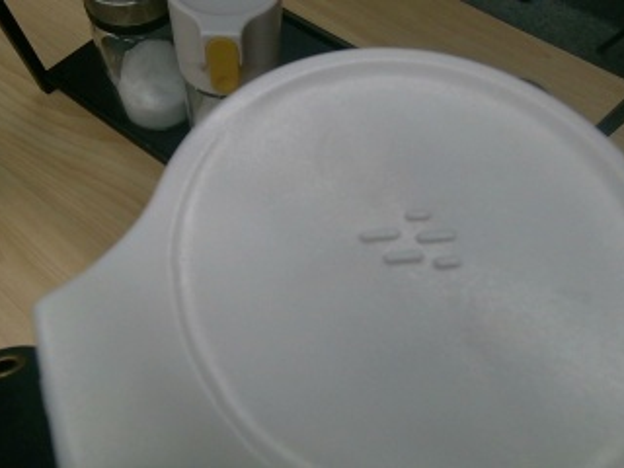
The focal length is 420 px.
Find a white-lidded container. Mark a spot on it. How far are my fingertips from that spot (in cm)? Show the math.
Where the fingertips would meet: at (313, 266), depth ≈ 11.2 cm
White-lidded container: at (227, 30), depth ≈ 19.8 cm
Forward = object depth - fingertip depth = 19.8 - 11.2 = 8.6 cm
Right of the fingertips ≈ -3.3 cm
Down from the fingertips ≈ -10.4 cm
Straight-line distance = sqrt(forward^2 + right^2 + down^2) = sqrt(8.6^2 + (-3.3)^2 + (-10.4)^2) = 13.9 cm
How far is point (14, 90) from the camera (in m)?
0.363
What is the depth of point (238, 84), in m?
0.222
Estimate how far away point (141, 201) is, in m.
0.320
